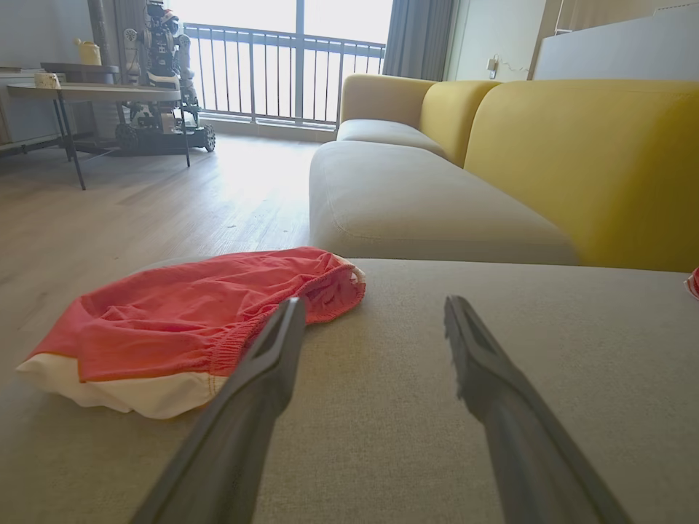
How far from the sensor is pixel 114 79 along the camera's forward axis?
2608 millimetres

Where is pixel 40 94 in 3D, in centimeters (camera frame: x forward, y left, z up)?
(170.7, 143.9, 78.3)

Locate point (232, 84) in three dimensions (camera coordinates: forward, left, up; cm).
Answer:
(384.1, 121.4, 185.2)

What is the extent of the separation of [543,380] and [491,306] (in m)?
0.11

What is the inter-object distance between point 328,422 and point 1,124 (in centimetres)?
256.7

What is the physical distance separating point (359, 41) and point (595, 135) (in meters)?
3.47

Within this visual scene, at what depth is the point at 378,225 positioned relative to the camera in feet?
2.34

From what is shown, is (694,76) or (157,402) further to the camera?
(694,76)

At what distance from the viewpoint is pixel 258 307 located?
33.6 centimetres

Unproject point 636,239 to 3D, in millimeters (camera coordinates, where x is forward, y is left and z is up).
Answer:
(689, -593, 49)

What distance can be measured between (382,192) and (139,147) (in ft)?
7.99

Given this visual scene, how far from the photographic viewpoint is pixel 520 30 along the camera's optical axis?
1.88 m

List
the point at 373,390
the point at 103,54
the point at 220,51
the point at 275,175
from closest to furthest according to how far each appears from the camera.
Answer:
the point at 373,390 → the point at 275,175 → the point at 103,54 → the point at 220,51

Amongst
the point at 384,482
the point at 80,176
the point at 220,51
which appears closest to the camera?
the point at 384,482

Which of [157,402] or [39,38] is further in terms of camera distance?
[39,38]

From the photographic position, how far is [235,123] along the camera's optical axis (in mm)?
3797

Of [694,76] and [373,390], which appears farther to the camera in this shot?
[694,76]

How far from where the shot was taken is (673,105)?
0.62 meters

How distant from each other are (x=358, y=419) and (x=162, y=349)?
141 millimetres

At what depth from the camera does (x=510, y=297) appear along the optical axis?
0.41 metres

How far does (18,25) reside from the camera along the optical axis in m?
2.32

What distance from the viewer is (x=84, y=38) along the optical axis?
2.88 metres

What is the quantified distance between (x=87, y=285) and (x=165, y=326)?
103.4cm
